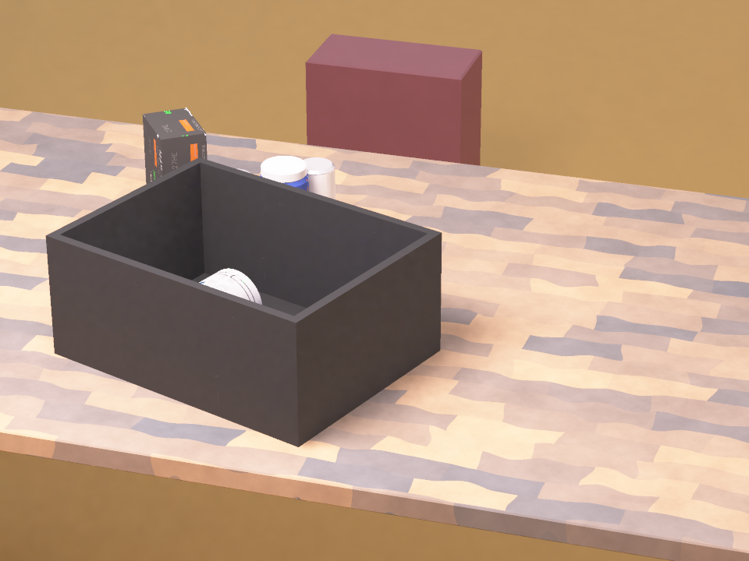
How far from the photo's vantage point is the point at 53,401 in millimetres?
2881

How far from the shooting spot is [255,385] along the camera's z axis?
9.139 ft

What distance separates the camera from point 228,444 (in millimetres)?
2788

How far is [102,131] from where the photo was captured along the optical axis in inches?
143.28

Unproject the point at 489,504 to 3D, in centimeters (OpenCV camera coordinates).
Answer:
(13.3, 25.9, 266.7)

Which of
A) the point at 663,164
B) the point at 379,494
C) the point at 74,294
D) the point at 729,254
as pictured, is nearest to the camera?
the point at 379,494

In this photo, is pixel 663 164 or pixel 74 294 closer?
pixel 74 294

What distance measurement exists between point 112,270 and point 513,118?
310.6 centimetres

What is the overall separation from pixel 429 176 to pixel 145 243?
0.579m

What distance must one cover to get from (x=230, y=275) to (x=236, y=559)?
120.8cm

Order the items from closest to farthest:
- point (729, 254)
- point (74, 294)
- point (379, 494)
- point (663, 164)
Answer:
point (379, 494) → point (74, 294) → point (729, 254) → point (663, 164)

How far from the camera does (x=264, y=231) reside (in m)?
3.090

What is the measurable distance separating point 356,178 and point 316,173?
304mm

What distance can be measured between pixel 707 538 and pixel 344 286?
0.532 metres

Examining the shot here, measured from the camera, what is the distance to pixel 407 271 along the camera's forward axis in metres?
2.877

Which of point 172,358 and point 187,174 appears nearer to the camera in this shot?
point 172,358

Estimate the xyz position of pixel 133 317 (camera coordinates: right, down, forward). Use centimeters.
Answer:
(-29.9, 4.6, 287.2)

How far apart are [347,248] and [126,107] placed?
301.6 cm

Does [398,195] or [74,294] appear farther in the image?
[398,195]

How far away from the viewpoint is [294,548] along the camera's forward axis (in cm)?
412.3

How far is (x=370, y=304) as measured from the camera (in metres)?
2.826

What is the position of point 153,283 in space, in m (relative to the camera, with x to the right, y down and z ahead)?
(-0.271, 0.003, 2.827)

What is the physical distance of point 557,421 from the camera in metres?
2.834
